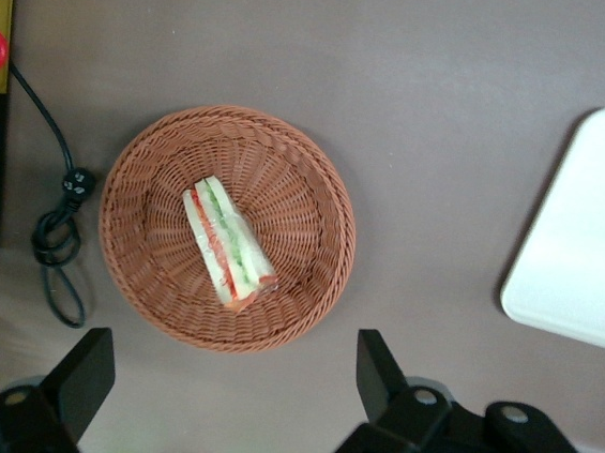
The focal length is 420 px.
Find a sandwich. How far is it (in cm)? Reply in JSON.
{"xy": [226, 244], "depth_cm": 42.8}
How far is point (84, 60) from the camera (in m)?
0.489
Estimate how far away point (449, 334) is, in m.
0.532
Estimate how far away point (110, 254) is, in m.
0.489
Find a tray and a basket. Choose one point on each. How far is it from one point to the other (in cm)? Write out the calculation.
Tray: at (566, 250), depth ≈ 48.8 cm
Basket: at (320, 293), depth ≈ 48.2 cm
Offset across the image ≈ 29.7 cm
Depth offset = 48.8 − 48.2 = 0.6 cm
Straight-line distance = √(offset across the image² + depth offset²) = √(29.7² + 0.6²) = 29.7 cm
